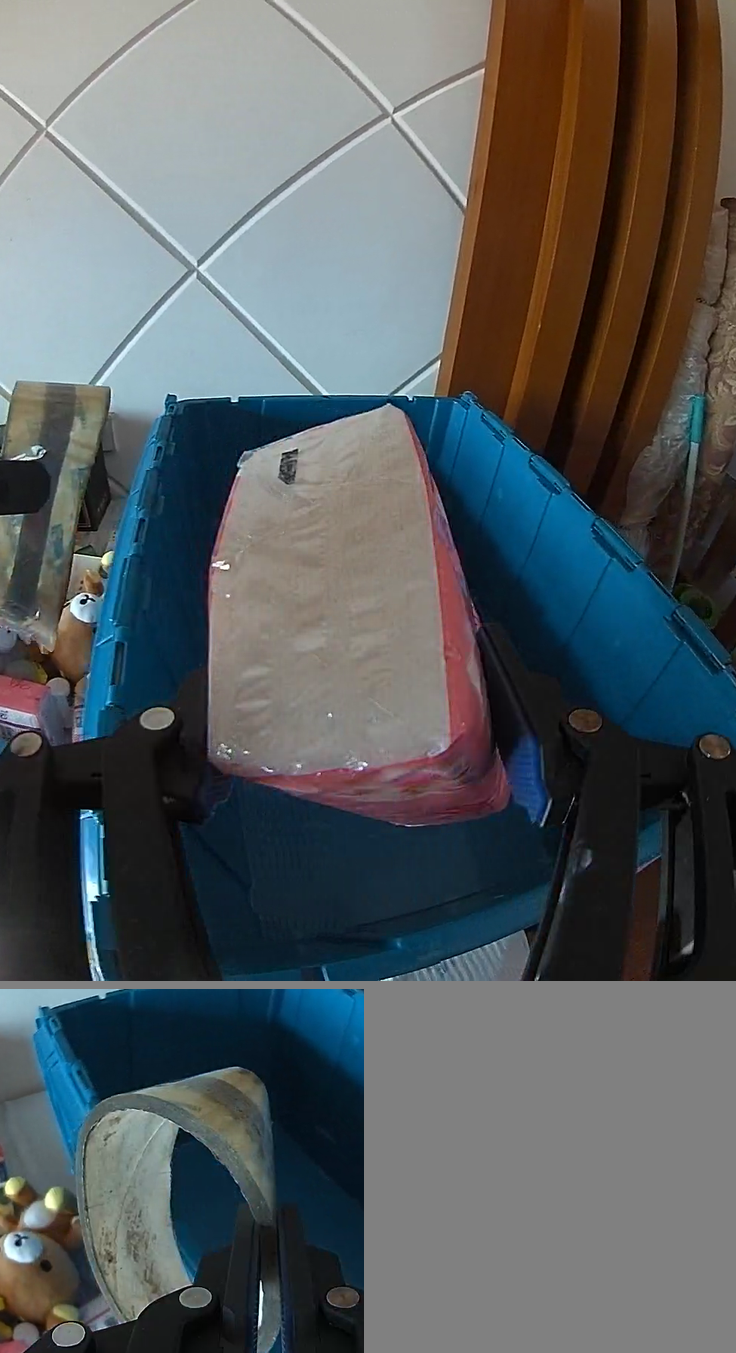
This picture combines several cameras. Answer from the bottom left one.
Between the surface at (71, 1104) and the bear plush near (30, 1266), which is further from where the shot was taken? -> The bear plush near (30, 1266).
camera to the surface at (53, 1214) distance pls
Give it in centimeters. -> 52 cm.
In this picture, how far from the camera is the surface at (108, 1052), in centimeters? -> 53 cm.
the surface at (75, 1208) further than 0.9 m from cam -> No.
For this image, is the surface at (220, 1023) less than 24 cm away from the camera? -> No.
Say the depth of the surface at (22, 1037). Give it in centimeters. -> 73 cm.
